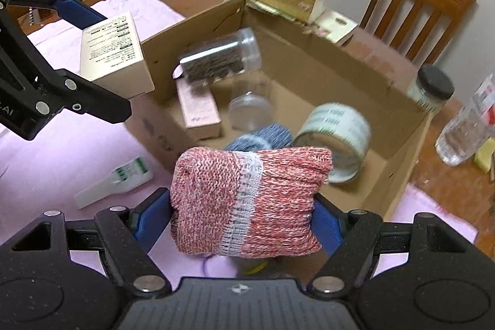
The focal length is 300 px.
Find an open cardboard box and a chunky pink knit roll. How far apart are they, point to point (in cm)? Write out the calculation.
Open cardboard box: at (405, 168), depth: about 25.4 cm
Chunky pink knit roll: at (250, 201), depth: about 12.0 cm
Offset in the image plane: about 15.2 cm
Depth offset = 25.4 - 12.0 = 13.4 cm
Straight-line distance = sqrt(offset in the image plane^2 + depth offset^2) = sqrt(15.2^2 + 13.4^2) = 20.3 cm
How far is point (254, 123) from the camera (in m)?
0.365
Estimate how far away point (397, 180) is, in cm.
25.1
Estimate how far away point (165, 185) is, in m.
0.318
